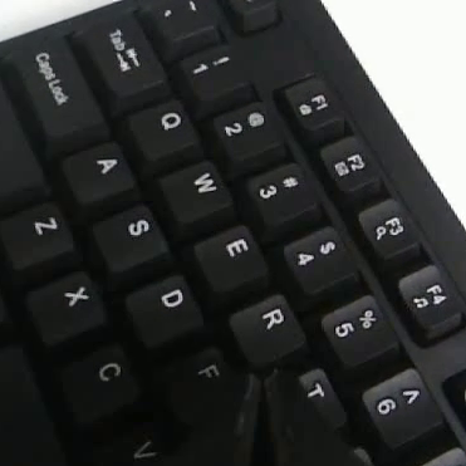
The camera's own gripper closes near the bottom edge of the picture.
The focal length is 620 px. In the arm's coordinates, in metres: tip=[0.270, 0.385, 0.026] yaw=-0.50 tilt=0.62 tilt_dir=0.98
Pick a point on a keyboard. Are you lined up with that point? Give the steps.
Keyboard: pixel (130, 200)
Going straight down, the gripper lands at: (255, 450)
Offset right in the image ≈ -0.031 m
Offset up in the image ≈ 0.056 m
Image right, in the arm's axes = (cos(yaw), sin(yaw)) = (cos(-0.50), sin(-0.50)) = (0.878, -0.479)
Image up, in the arm's axes = (-sin(yaw), cos(yaw)) = (0.479, 0.878)
Move = offset right * image right + offset up * image up = -0.031 * (0.878, -0.479) + 0.056 * (0.479, 0.878) = (0.000, 0.064) m
Goal = tip + move = (0.270, 0.385) + (0.000, 0.064) = (0.270, 0.449) m
Distance to move = sqrt(0.000^2 + 0.064^2) = 0.064 m
Lined up (within 0.02 m)? 0.064 >= 0.02, so no
